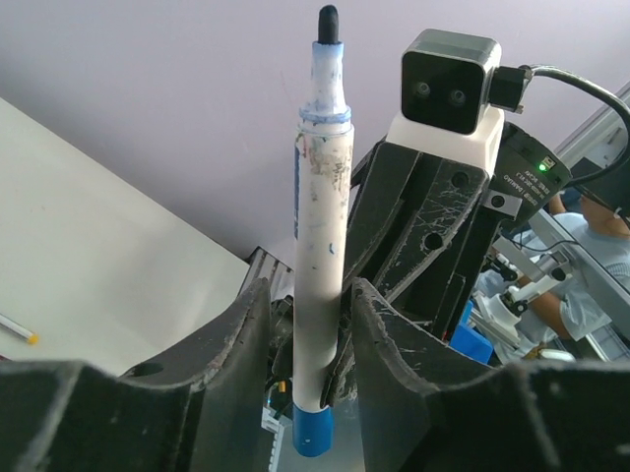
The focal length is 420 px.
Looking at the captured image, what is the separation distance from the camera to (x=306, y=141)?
106 mm

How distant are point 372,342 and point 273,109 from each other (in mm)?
688

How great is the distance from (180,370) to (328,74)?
73 millimetres

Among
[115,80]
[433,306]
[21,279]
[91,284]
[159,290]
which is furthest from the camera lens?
[115,80]

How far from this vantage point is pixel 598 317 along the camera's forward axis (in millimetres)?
1408

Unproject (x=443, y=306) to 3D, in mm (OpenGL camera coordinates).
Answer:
(63, -34, -205)

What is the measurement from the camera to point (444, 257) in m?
0.203

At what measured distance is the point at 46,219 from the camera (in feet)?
1.895

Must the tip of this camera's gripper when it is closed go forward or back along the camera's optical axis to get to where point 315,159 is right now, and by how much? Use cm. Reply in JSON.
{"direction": "back", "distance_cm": 4.2}

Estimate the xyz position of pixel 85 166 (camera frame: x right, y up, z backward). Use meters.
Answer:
(-0.386, 0.117, -0.707)

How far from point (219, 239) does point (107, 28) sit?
16.27 inches

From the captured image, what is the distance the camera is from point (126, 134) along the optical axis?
30.28 inches

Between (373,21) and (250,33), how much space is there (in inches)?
7.72

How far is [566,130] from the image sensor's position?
701 mm

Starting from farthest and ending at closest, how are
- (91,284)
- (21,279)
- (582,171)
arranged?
(582,171) > (91,284) > (21,279)

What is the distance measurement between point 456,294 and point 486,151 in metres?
0.071

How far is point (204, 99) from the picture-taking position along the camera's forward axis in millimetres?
732

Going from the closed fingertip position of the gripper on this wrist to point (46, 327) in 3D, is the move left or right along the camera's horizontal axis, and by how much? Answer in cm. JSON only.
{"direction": "left", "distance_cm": 29.9}

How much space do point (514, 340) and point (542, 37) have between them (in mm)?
1011

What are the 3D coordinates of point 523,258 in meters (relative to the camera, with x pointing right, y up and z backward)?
(0.450, -0.048, -0.909)

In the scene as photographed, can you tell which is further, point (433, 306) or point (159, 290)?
point (159, 290)

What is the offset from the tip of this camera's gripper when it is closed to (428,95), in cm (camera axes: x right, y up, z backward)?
(5.8, 8.8, -6.0)

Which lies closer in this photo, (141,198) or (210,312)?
(210,312)

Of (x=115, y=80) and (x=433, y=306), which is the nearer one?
(x=433, y=306)

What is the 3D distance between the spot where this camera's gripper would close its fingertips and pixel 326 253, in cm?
3.2

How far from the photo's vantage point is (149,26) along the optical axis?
684 mm

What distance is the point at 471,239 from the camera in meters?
0.218
